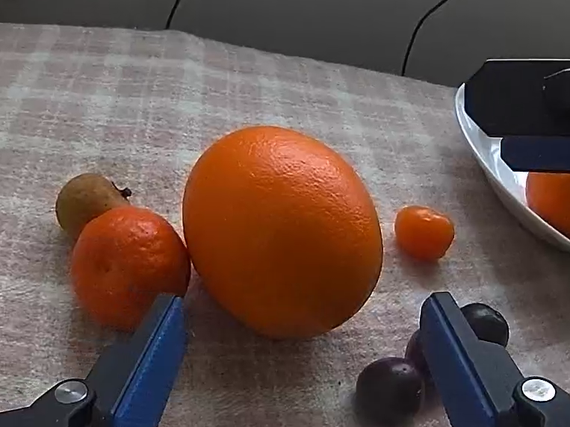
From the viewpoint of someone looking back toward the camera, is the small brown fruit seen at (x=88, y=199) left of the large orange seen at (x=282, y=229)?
no

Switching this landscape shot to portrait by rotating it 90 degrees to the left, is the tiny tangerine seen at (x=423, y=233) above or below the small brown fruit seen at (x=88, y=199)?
above

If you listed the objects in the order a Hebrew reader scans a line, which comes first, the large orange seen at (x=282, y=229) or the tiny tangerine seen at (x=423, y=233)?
the tiny tangerine

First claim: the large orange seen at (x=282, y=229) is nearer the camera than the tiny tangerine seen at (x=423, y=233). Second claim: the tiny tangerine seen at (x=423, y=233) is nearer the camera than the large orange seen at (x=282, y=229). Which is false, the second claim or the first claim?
the second claim

